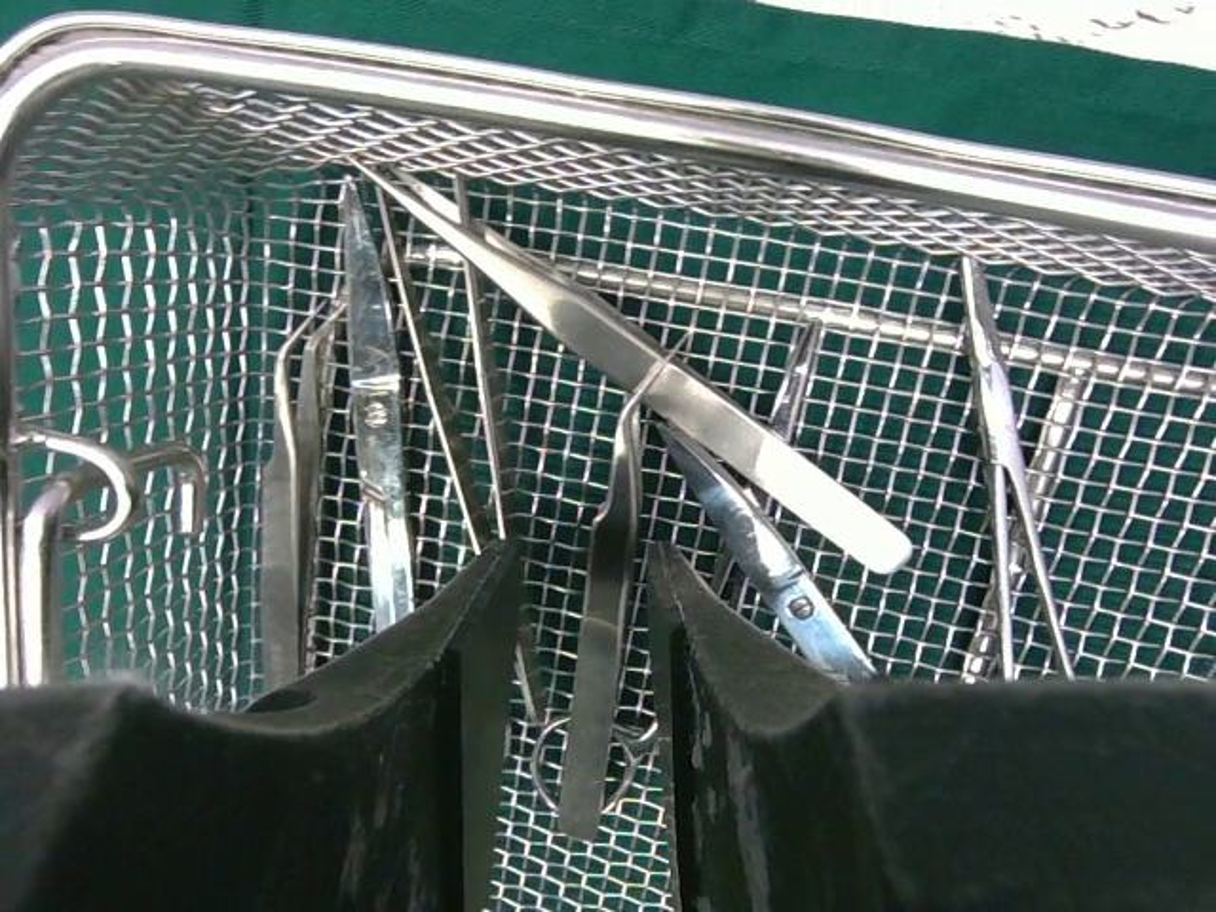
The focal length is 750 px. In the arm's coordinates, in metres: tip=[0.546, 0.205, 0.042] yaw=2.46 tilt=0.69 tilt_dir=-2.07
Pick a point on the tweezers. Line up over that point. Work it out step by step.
Tweezers: at (990, 375)
Going straight down, the gripper lands at: (591, 549)
Gap right in the image ~ 0.077 m
Gap up in the image ~ 0.035 m
Image right, in the arm's axes = (cos(yaw), sin(yaw)) = (cos(2.46), sin(2.46)) = (-0.777, 0.630)
Image up, in the arm's axes = (-sin(yaw), cos(yaw)) = (-0.630, -0.777)
Move = gap right * image right + gap up * image up = 0.077 * (-0.777, 0.630) + 0.035 * (-0.630, -0.777) = (-0.082, 0.021) m
New position = tip + move = (0.546, 0.205) + (-0.082, 0.021) = (0.464, 0.226) m
Length of the move = sqrt((-0.082)**2 + 0.021**2) = 0.085 m
Lined up already (within 0.02 m)? 0.085 >= 0.02, so no
